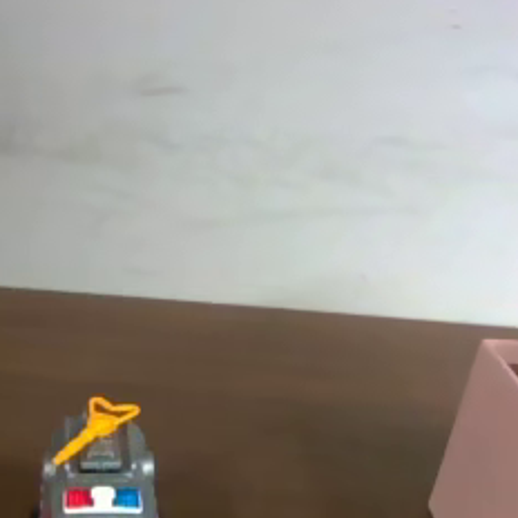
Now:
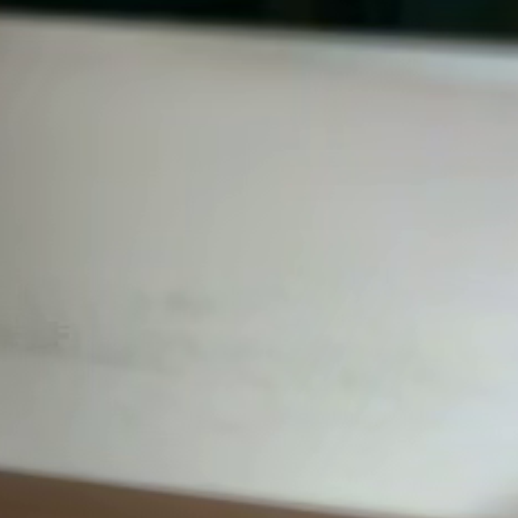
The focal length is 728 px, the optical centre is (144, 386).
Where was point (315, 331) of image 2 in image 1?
[293, 116]
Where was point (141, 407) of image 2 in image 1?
[107, 211]
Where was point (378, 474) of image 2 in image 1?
[357, 272]
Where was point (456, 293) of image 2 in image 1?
[447, 65]
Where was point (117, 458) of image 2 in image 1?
[84, 268]
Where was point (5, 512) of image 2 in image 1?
out of view
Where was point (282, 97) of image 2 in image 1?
out of view
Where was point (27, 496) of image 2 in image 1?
out of view
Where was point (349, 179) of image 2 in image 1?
out of view
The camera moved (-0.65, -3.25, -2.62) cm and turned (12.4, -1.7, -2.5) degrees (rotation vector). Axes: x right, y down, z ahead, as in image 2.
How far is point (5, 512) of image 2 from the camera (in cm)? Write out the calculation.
In image 1: out of view, so can't triangulate
Estimated depth ≈ 59.8 cm
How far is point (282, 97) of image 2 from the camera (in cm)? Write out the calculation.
In image 1: out of view, so can't triangulate
Estimated depth ≈ 56.0 cm
